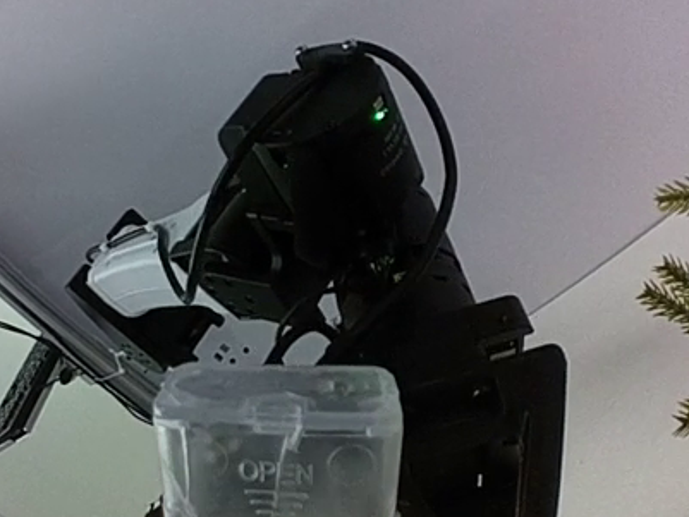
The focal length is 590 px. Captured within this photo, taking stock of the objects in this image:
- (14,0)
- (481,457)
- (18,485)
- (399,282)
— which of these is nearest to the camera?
(481,457)

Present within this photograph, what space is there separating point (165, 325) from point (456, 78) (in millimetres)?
391

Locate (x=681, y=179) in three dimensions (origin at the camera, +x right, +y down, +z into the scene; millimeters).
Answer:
(444, -98, 689)

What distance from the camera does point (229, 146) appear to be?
228 mm

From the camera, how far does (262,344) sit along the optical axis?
0.529m

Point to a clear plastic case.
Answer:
[279,464]

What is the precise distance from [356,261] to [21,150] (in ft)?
1.782

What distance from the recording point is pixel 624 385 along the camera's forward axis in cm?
59.4

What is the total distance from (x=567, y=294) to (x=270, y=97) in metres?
0.637

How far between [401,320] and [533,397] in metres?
0.060

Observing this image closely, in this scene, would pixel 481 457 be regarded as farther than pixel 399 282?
No

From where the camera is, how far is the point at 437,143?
640mm

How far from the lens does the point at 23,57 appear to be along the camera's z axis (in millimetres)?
553

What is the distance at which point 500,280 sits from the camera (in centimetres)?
74.5

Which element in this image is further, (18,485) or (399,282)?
(18,485)

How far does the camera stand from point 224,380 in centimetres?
8.4

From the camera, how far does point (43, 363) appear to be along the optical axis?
794mm

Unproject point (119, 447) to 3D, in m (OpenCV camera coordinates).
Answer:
(-0.554, 0.480, 1.356)
